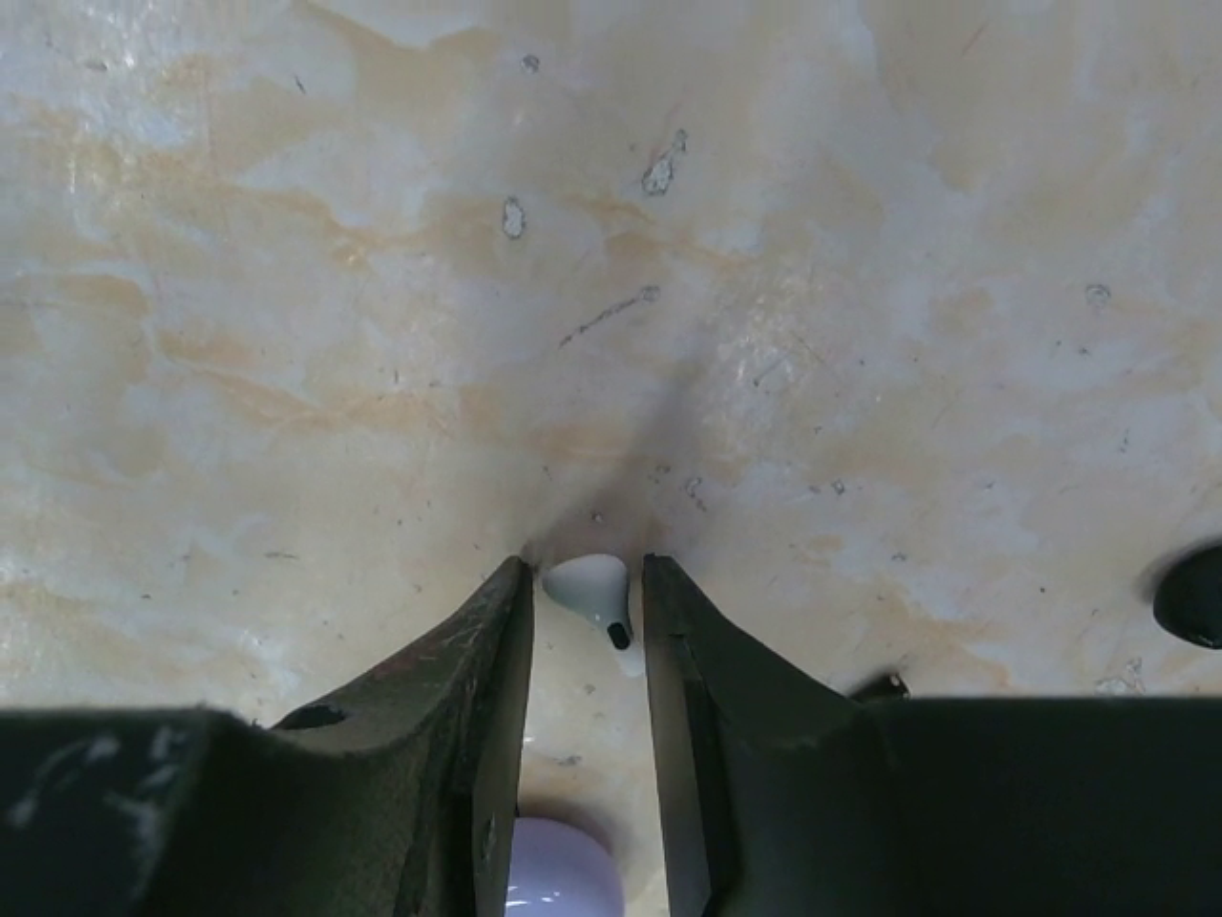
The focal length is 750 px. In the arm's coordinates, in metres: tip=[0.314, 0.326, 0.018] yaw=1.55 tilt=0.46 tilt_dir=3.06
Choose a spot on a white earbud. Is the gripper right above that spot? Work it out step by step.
White earbud: pixel (589, 587)
Going straight down, the gripper lands at: (592, 564)
Gap right in the image: about -0.001 m
Gap up in the image: about -0.005 m
Image right, in the arm's axes = (cos(yaw), sin(yaw)) = (cos(1.55), sin(1.55)) = (0.021, 1.000)
Image up, in the arm's axes = (-sin(yaw), cos(yaw)) = (-1.000, 0.021)
Move = gap right * image right + gap up * image up = -0.001 * (0.021, 1.000) + (-0.005) * (-1.000, 0.021) = (0.005, -0.001) m
Goal = tip + move = (0.314, 0.326) + (0.005, -0.001) = (0.319, 0.325) m
Length of the move = sqrt(0.005^2 + (-0.001)^2) = 0.005 m
Lined up (within 0.02 m)? 0.005 < 0.02, so yes
